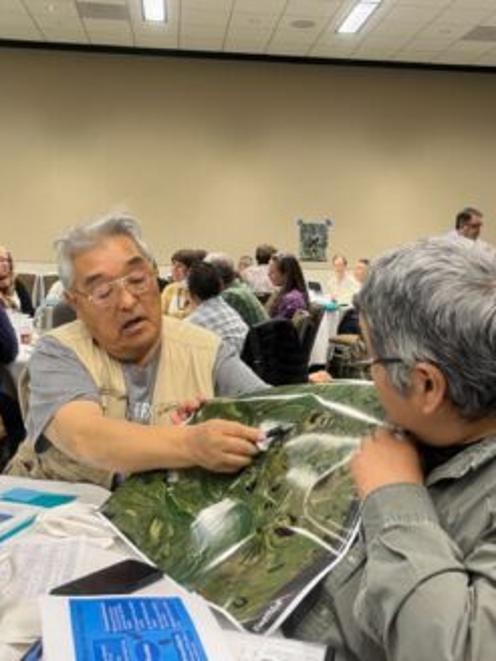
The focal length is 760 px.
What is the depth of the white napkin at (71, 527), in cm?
129.6
